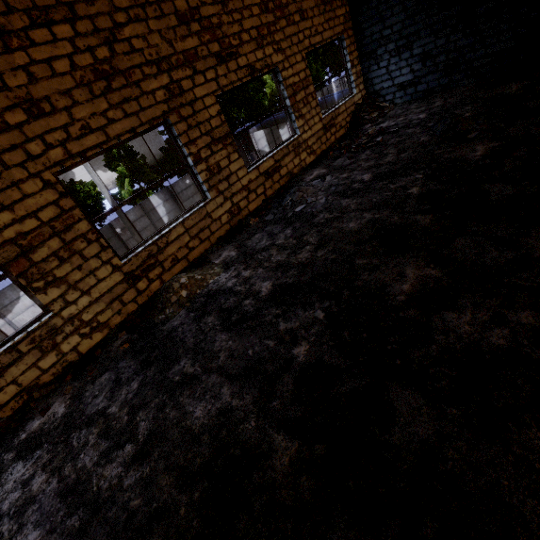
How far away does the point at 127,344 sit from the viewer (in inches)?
231

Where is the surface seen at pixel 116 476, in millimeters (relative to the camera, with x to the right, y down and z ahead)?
(-1872, 2513, 3644)

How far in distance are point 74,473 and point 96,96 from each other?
6560 mm

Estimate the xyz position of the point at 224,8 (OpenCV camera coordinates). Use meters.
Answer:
(-1.19, -6.85, 7.94)

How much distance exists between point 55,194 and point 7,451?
4.44 meters

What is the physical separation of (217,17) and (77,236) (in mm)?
6591

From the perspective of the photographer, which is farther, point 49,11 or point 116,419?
point 49,11

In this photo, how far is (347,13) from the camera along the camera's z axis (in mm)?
11863

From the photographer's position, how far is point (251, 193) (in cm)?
921

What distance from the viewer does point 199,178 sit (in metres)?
7.96

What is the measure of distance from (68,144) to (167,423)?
17.7 ft

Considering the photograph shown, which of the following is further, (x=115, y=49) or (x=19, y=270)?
(x=115, y=49)

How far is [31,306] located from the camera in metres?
19.7

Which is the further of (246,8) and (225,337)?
(246,8)

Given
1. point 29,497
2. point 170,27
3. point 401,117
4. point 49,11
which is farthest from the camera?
point 401,117

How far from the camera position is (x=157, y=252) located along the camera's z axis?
286 inches

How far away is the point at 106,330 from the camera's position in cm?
658

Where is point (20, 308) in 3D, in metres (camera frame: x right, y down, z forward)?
(-16.13, 2.50, 19.32)

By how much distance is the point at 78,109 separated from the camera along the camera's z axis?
584 centimetres

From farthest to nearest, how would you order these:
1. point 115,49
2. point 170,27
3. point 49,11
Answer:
point 170,27, point 115,49, point 49,11

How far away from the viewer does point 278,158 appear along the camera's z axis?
9911 mm

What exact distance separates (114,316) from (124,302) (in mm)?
369

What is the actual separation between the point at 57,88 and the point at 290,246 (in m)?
5.33
